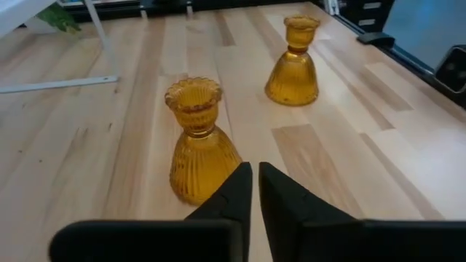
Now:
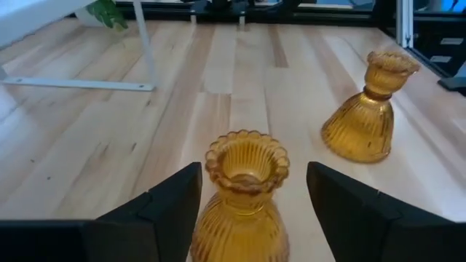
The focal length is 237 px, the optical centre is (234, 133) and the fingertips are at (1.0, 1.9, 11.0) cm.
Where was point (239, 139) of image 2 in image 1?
[188, 85]
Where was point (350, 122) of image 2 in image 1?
[283, 76]
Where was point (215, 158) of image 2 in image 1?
[171, 97]
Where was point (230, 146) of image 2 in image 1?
[182, 91]
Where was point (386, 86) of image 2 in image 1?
[301, 42]
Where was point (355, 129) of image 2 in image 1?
[288, 80]
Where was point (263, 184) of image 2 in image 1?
[206, 104]
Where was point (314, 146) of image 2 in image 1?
[260, 100]
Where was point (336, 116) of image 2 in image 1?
[273, 74]
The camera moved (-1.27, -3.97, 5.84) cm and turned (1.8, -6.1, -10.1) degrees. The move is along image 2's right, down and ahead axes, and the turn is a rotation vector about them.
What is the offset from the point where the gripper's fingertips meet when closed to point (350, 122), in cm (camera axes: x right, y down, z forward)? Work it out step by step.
In image 1: (283, 76)
Lens distortion: small
Without the rotation = (283, 76) rotated by (-1.8, 6.1, 10.1) degrees = (318, 94)
Parallax in x = 318 − 350 = -32 px
Pixels from centre = 318 − 234 = 84 px
Depth = (focal length × move right − pixels from centre × move ahead) / parallax = (237 × (-1.27) − 84 × 5.84) / (-32) = (-300.99 − 490.56) / (-32) = -791.55 / (-32) = 24.7 cm
Right of the camera = (x − centre x) × depth / focal length = (350 − 234) × 24.7 / 237 = 12.1 cm
Down from the camera = (y − centre y) × depth / focal length = (122 − 133) × 24.7 / 237 = -1.1 cm
From the fingertips = (right, down, depth) − fingertips = (12.1, -1.1, 24.7) − (1.0, 1.9, 11.0) = (11.1, -3.0, 13.7) cm
If I closed now, would that point be between the fingertips? no
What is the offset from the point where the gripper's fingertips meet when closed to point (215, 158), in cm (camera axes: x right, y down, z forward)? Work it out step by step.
In image 1: (171, 97)
Lens distortion: small
Without the rotation = (171, 97) rotated by (-1.8, 6.1, 10.1) degrees = (204, 97)
Parallax in y = 97 − 158 = -61 px
Pixels from centre = 97 − 133 = -36 px
Depth = (focal length × move down − pixels from centre × move ahead) / parallax = (237 × (-3.97) − (-36) × 5.84) / (-61) = (-940.89 − (-210.24)) / (-61) = -730.65 / (-61) = 12.0 cm
Right of the camera = (x − centre x) × depth / focal length = (215 − 234) × 12.0 / 237 = -1.0 cm
Down from the camera = (y − centre y) × depth / focal length = (158 − 133) × 12.0 / 237 = 1.3 cm
From the fingertips = (right, down, depth) − fingertips = (-1.0, 1.3, 12.0) − (1.0, 1.9, 11.0) = (-2.0, -0.6, 1.0) cm
If I closed now, would that point be between the fingertips? maybe
